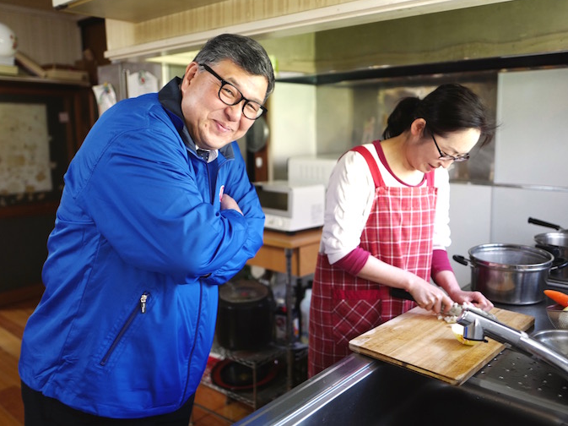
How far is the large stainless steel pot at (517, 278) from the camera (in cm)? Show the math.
Opposite edges: (452, 258), (567, 264)
Actual size ≈ 37.7 cm
Size in pixels = sqrt((567 - 452)^2 + (264 - 258)^2) = 115 px
Focal length ≈ 500 px
Distance = focal length * actual size / size in pixels = 500 * 37.7 / 115 = 163.9 cm
